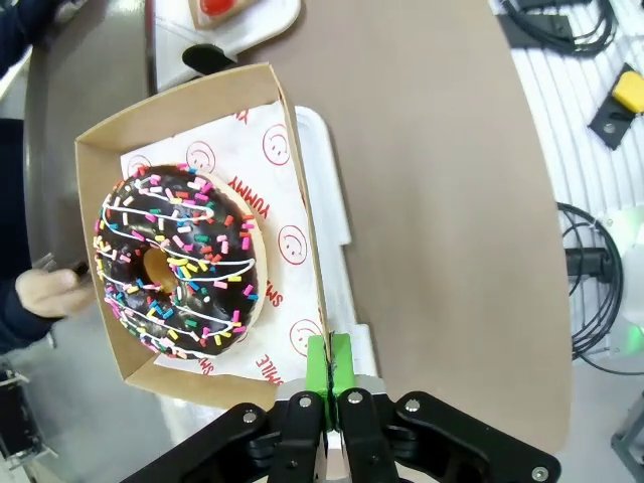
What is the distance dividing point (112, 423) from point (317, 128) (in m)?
2.588

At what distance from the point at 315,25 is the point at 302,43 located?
3.2 centimetres

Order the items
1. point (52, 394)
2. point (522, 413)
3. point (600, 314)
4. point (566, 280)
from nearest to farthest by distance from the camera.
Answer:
point (566, 280) < point (522, 413) < point (600, 314) < point (52, 394)

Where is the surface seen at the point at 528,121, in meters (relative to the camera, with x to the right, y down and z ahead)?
(0.239, -0.144, 0.355)

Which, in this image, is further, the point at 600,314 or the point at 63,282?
the point at 600,314

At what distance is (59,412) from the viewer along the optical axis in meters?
2.429

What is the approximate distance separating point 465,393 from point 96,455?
3166 millimetres

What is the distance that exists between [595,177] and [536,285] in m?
0.242

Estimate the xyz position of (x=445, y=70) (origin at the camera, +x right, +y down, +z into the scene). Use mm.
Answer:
(148, -209, 384)

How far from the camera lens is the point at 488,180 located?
1.251ft

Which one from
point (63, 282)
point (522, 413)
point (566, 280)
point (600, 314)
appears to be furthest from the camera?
point (600, 314)

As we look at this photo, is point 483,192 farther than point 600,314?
No

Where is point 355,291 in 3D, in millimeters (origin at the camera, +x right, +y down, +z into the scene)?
(43, 56, 452)

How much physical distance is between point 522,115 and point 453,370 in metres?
0.319

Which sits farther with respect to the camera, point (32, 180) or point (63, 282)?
point (32, 180)

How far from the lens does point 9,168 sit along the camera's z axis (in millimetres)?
463

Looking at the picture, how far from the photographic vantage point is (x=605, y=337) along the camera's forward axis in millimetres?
431

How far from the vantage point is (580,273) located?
17.32 inches

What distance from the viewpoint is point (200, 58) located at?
0.447m

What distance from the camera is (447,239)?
0.406 metres

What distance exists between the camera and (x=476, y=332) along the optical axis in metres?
0.402

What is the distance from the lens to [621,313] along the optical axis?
1.357ft

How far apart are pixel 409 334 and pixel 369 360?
0.058m
